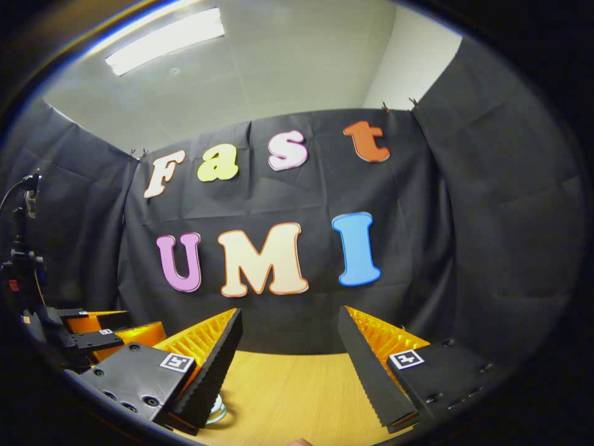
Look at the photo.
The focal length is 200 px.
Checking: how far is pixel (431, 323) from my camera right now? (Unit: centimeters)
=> 62.9 cm, roughly.
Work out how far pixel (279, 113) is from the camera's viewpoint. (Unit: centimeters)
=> 238.1 cm.
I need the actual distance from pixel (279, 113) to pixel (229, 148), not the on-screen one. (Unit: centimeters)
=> About 189.1 cm apart.
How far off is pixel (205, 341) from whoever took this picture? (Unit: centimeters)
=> Close to 8.9 cm.
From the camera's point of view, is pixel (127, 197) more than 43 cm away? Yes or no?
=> yes
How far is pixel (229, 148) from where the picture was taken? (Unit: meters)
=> Roughly 0.995 m.
